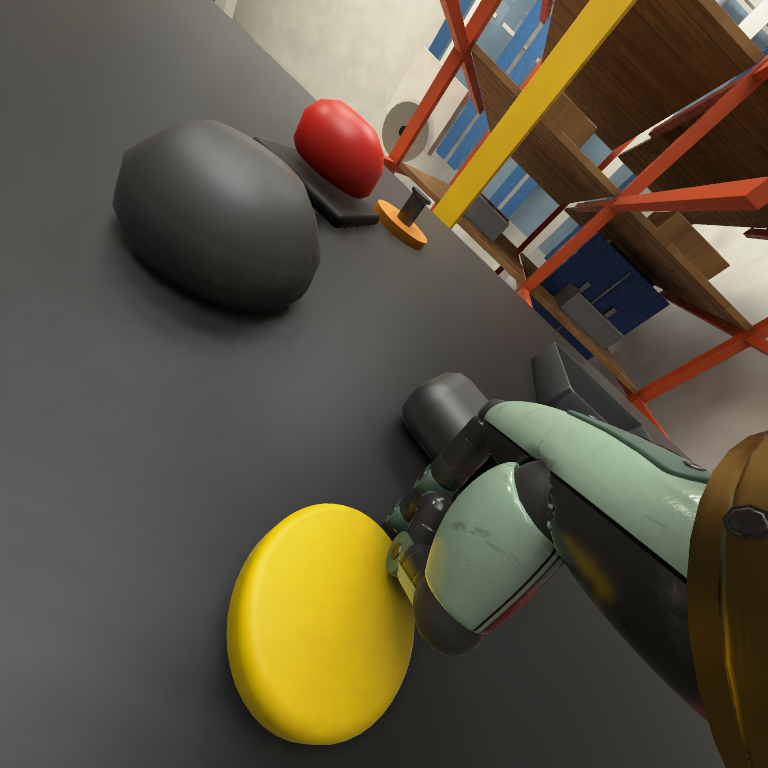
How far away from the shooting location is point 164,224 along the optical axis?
15.6cm

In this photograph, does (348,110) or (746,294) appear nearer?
(348,110)

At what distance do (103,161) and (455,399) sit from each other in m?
0.276

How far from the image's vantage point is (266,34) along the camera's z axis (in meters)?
6.609

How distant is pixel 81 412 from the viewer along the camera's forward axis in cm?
11.5

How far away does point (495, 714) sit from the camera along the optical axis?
13.9 cm

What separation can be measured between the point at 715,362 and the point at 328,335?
10.339 ft

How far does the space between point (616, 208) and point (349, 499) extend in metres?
2.659

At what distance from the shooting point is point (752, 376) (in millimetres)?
2499

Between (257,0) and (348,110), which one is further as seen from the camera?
(257,0)

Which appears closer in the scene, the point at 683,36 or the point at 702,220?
the point at 683,36

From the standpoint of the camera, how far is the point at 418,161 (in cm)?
673.5

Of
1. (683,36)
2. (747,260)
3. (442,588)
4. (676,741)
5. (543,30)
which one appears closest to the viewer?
(442,588)

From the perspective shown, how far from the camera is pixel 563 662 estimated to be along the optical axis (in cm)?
18.0

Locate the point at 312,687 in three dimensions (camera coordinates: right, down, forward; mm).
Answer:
(-18, 76, 79)

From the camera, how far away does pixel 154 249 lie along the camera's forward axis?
0.164 metres

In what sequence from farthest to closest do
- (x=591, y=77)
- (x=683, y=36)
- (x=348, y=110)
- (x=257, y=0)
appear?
(x=257, y=0), (x=591, y=77), (x=683, y=36), (x=348, y=110)

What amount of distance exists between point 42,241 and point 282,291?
0.108m

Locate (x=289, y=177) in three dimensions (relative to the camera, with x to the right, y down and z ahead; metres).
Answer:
(-0.058, -0.127, 0.194)

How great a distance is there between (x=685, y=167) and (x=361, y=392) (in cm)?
443.7

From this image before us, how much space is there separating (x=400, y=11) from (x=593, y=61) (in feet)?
17.193

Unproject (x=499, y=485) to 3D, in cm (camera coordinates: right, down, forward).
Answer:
(2.7, 2.3, 7.3)

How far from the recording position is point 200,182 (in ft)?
0.510
